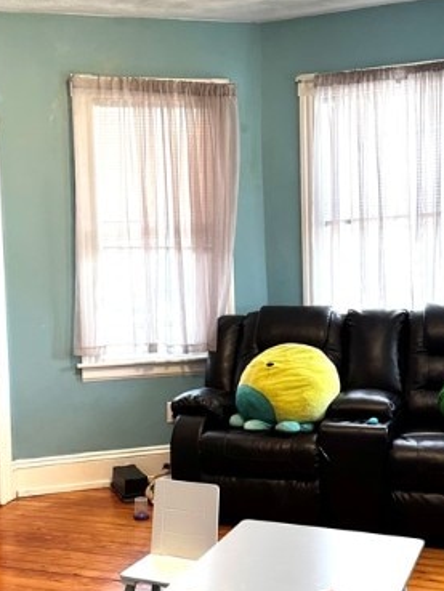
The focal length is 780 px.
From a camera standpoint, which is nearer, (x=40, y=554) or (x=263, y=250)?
(x=40, y=554)

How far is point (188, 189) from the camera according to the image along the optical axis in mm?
4798

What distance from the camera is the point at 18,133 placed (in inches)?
180

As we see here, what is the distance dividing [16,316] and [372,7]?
2857 mm

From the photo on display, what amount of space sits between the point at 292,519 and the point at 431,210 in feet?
6.51

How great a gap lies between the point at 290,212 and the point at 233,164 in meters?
0.50

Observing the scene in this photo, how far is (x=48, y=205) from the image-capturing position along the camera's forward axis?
4.63 m

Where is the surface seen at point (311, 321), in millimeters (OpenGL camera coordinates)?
(513, -146, -4534)

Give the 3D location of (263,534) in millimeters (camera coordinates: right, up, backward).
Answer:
(134, -779, -2571)

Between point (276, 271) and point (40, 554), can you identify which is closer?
point (40, 554)

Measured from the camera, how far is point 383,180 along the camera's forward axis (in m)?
4.74

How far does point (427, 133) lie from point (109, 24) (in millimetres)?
2008

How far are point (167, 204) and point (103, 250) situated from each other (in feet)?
1.59

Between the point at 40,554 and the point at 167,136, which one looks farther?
the point at 167,136

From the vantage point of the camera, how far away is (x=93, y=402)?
4.75 meters

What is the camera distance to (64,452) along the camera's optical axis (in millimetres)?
4720

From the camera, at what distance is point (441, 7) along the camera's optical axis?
467cm

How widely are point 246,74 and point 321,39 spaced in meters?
0.52

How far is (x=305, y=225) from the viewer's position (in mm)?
4975

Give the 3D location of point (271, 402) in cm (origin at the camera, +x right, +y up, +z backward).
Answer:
(25, -54, -399)

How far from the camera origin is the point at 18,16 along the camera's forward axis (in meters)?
4.54
